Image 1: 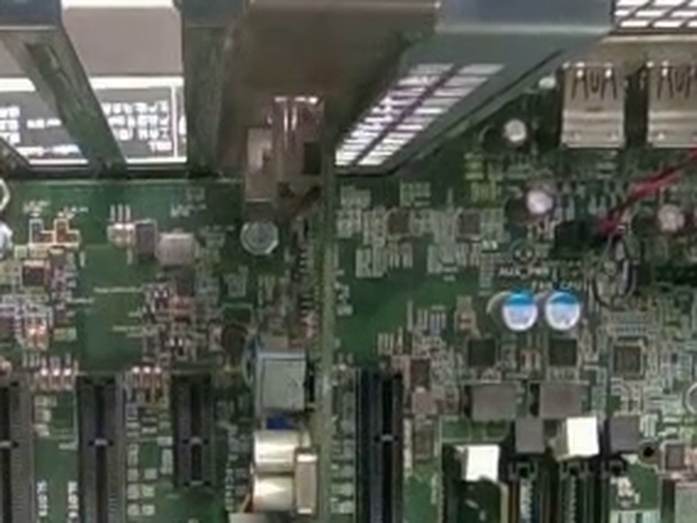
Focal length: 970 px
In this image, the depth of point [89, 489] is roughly 20.5 cm.
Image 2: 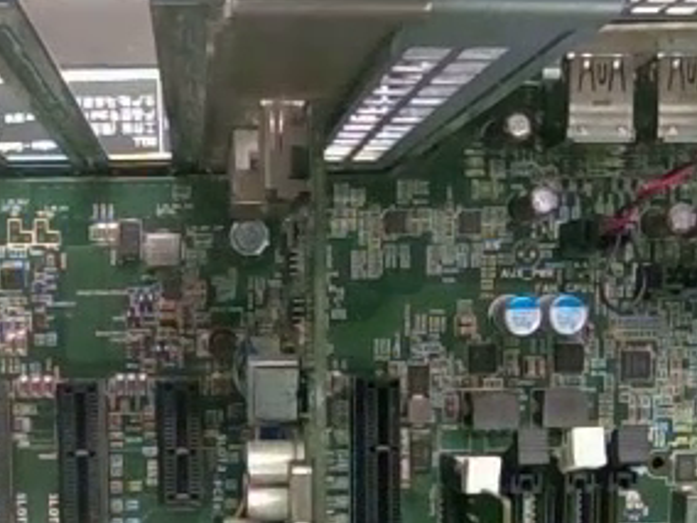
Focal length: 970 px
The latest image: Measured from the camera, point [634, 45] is 19.3 cm away.
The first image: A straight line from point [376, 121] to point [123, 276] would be 7.8 cm long.
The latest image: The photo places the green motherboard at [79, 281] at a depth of 19.9 cm.
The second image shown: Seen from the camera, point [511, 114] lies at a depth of 20.5 cm.
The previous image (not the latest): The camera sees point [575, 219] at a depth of 21.3 cm.
